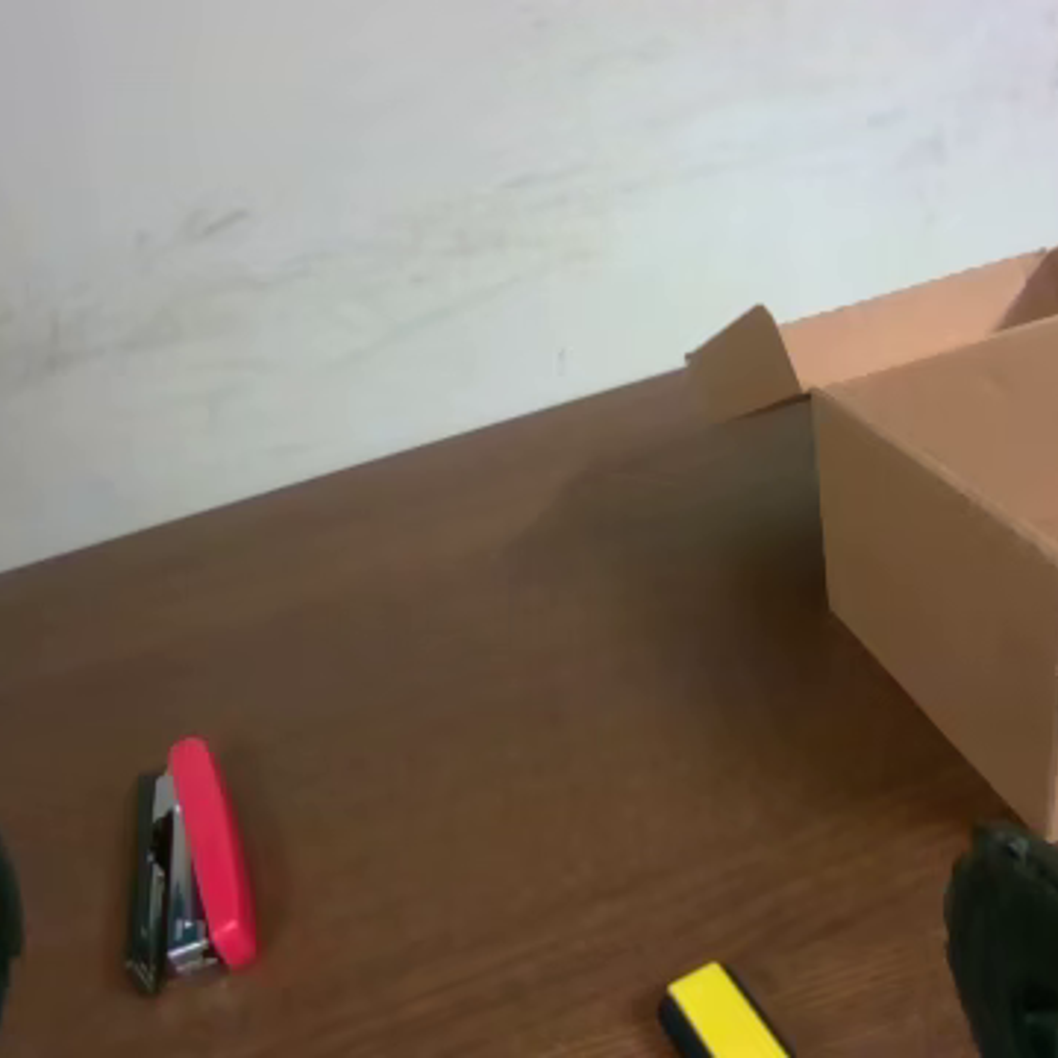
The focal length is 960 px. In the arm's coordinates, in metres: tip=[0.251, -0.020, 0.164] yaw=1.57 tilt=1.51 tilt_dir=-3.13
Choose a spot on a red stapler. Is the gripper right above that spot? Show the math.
Red stapler: at (192, 909)
Where the gripper would land: below the image
Gap right in the image ≈ -0.138 m
Gap up in the image ≈ 0.145 m
Image right, in the arm's axes = (cos(yaw), sin(yaw)) = (cos(1.57), sin(1.57)) = (0.001, 1.000)
Image up, in the arm's axes = (-sin(yaw), cos(yaw)) = (-1.000, 0.001)
Move = gap right × image right + gap up × image up = -0.138 × (0.001, 1.000) + 0.145 × (-1.000, 0.001) = (-0.145, -0.138) m
Goal = tip + move = (0.251, -0.020) + (-0.145, -0.138) = (0.106, -0.158) m
Length of the move = √((-0.145)² + (-0.138)²) = 0.200 m
Lined up (within 0.02 m)? 0.200 ≥ 0.02, so no
